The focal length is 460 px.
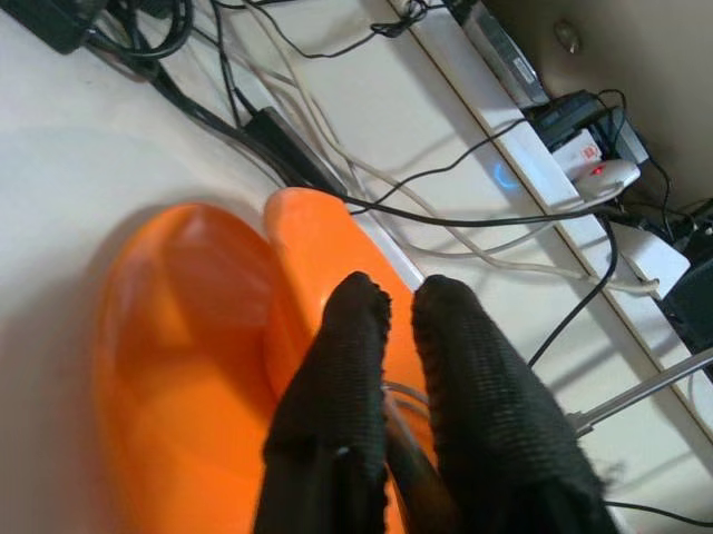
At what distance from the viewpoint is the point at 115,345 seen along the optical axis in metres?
0.151

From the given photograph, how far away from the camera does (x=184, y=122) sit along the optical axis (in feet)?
1.142

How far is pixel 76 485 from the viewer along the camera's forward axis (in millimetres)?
117

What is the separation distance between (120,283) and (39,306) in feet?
0.091

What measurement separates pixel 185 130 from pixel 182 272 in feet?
0.614

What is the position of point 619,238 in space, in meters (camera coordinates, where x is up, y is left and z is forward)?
(0.033, -0.311, 0.535)

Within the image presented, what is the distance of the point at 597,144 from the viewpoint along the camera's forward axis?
0.563 m

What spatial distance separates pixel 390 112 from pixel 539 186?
194mm

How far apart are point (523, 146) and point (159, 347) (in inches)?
18.06

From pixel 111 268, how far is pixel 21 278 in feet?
0.122

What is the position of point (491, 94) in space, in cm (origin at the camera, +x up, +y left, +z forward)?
(19.0, -14.4, 49.1)

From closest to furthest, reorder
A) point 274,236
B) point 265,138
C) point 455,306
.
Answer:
point 455,306, point 274,236, point 265,138

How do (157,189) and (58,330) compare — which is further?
(157,189)

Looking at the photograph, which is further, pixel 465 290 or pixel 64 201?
pixel 64 201

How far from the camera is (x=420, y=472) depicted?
6.6 cm

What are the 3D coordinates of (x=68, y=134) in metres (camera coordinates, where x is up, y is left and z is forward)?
(0.065, 0.143, 0.218)

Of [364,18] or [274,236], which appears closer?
[274,236]

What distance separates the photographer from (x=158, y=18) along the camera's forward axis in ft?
1.175

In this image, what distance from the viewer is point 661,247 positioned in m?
0.507

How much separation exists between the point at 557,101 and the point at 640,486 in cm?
57.1

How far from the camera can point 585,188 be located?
54.1 centimetres

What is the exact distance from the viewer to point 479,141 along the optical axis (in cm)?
53.1

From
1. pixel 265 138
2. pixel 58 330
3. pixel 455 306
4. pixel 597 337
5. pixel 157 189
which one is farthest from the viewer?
pixel 597 337
